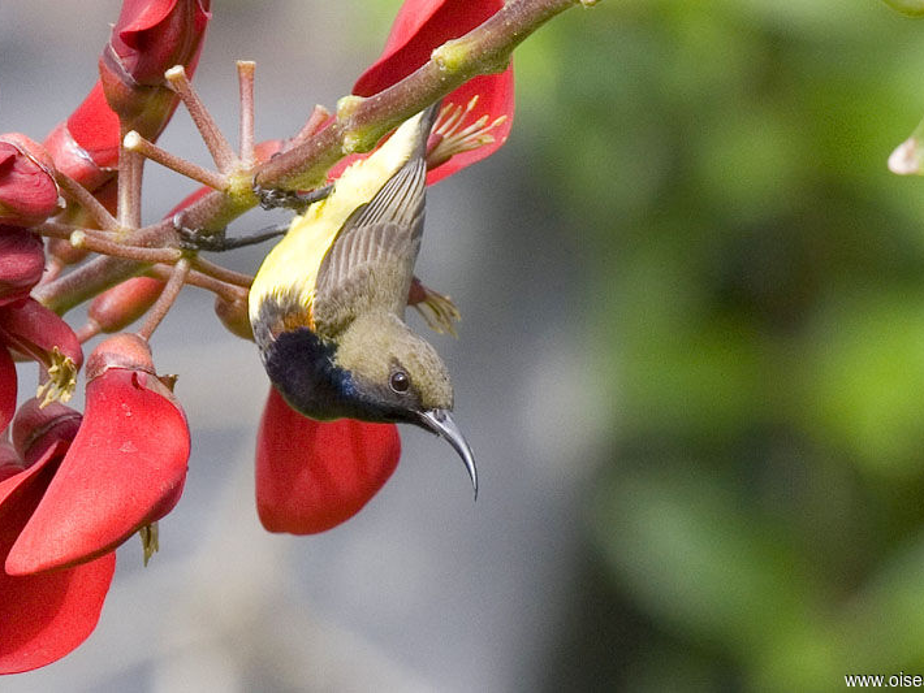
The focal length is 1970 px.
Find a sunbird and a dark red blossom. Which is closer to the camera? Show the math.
Sunbird: at (358, 299), depth ≈ 47.5 cm
Dark red blossom: at (109, 464), depth ≈ 36.9 cm
Depths: 36.9 < 47.5
Closer to the camera: dark red blossom
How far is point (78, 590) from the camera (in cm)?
39.4
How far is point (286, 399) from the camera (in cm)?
43.9
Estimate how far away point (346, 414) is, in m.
0.447
